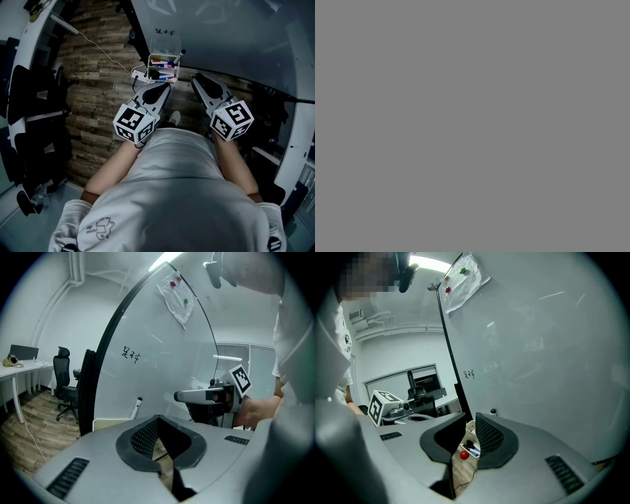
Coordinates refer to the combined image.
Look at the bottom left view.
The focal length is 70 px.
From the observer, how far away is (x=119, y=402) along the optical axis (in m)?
0.18

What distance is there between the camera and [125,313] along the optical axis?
13.9 centimetres

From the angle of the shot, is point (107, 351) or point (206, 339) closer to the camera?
point (107, 351)

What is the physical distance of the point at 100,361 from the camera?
13.7cm

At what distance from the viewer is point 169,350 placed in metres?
0.26

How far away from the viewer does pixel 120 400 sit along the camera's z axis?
0.19m

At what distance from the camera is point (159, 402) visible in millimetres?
288

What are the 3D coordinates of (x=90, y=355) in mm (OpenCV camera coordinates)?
(-133, -46, 114)

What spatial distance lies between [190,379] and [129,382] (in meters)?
0.34

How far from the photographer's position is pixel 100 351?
0.13 meters

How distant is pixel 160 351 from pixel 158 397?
163mm

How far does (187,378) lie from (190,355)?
12.7 centimetres

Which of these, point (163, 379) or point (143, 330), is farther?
point (163, 379)

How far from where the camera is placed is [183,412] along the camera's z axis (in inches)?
18.51

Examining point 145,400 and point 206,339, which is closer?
point 145,400

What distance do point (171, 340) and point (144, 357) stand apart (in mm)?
132

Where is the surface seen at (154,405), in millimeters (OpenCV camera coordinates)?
(-10, 105, 275)
